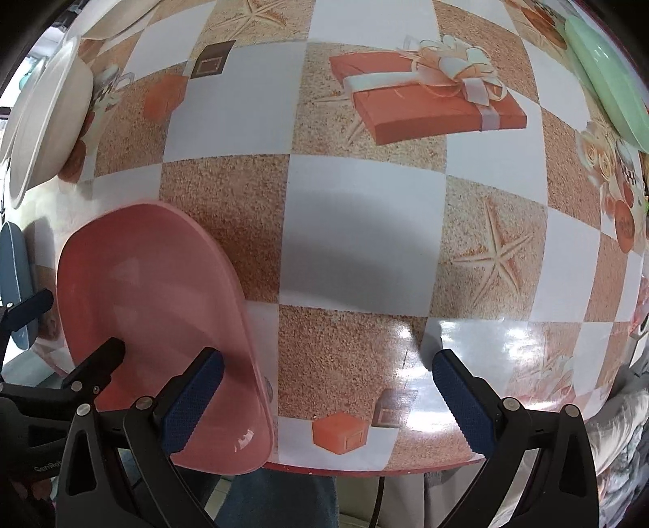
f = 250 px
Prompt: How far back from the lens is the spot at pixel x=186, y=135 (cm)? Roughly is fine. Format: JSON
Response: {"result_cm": 10}

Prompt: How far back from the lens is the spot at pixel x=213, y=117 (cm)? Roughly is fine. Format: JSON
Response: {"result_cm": 10}

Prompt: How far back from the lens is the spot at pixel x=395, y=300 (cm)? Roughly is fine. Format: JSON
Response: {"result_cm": 11}

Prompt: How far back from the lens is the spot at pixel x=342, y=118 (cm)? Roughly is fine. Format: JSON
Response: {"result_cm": 9}

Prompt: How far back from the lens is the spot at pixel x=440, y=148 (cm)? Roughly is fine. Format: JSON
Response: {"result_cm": 9}

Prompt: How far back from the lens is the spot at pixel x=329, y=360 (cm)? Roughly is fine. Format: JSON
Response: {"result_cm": 12}

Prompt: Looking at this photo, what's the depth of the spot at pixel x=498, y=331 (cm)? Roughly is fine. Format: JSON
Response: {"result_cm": 11}

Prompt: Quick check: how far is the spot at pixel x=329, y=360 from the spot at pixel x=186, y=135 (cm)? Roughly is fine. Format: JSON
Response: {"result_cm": 14}

